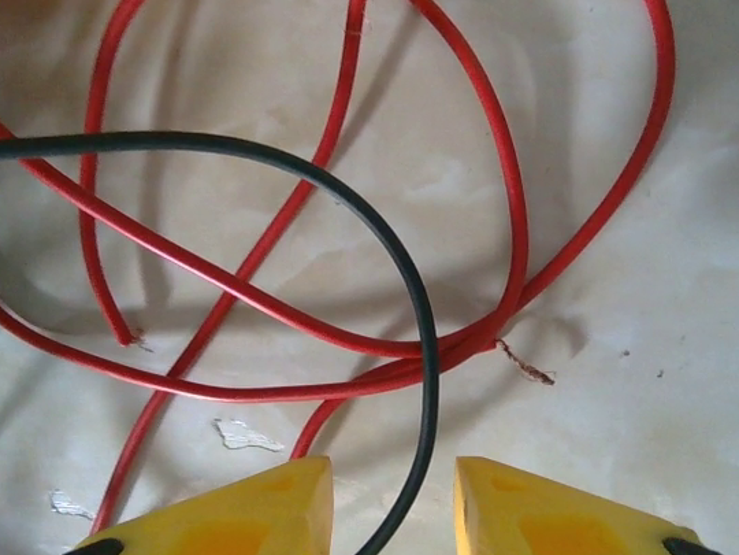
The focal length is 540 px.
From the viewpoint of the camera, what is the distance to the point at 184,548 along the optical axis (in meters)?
0.07

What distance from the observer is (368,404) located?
12.0cm

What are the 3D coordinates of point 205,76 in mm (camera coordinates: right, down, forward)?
(-36, -44, 120)

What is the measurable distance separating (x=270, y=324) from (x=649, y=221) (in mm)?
83

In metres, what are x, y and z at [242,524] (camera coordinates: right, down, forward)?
(-0.017, 0.032, 0.071)

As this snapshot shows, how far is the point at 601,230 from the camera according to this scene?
0.350 ft

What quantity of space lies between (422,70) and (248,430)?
89 millimetres

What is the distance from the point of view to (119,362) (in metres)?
0.13

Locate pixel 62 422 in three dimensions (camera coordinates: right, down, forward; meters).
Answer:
(-0.077, 0.036, 0.136)

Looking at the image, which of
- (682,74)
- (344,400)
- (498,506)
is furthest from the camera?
(344,400)

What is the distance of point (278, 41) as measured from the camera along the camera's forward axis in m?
0.12

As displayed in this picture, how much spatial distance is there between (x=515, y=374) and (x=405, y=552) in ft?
0.16

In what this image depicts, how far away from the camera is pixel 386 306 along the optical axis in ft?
0.38

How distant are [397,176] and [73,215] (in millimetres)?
78

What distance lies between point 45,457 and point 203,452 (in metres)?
0.04

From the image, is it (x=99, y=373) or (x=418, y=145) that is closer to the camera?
(x=418, y=145)

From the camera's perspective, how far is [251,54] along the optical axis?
11.7 centimetres

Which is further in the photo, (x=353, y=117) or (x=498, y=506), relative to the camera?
(x=353, y=117)

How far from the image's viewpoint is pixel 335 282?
119mm

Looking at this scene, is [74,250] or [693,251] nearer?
[693,251]

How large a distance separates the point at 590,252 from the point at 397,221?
40 mm

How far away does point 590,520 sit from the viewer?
0.226ft

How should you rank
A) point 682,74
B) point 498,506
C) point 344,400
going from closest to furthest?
point 498,506
point 682,74
point 344,400
